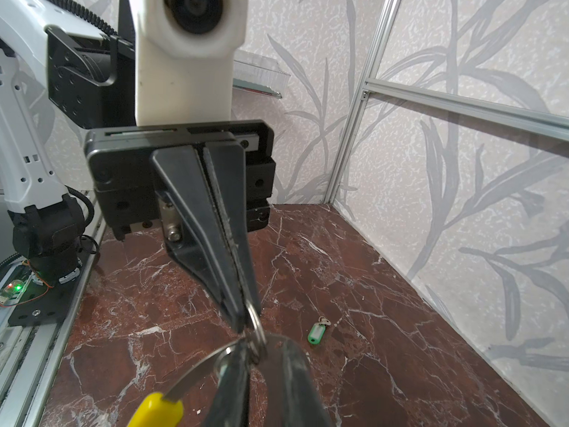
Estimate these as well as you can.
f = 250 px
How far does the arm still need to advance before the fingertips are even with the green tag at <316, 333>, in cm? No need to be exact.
Around 24 cm to go.
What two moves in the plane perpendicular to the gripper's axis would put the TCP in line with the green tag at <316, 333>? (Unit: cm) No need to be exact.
You'd move 10 cm to the right and 30 cm down.
